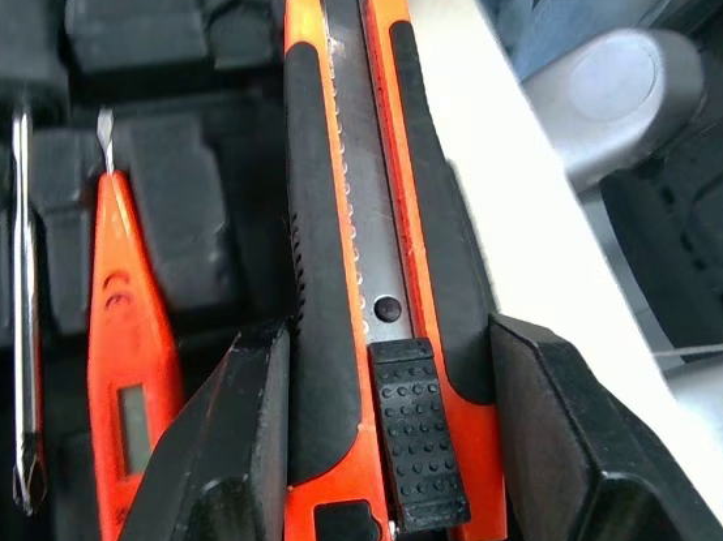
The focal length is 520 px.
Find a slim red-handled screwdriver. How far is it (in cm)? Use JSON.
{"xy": [124, 382], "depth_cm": 10.2}
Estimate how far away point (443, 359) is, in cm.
9.7
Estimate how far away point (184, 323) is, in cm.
11.5
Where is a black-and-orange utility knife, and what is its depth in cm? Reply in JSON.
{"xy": [372, 252], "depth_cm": 11.1}
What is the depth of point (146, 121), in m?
0.125
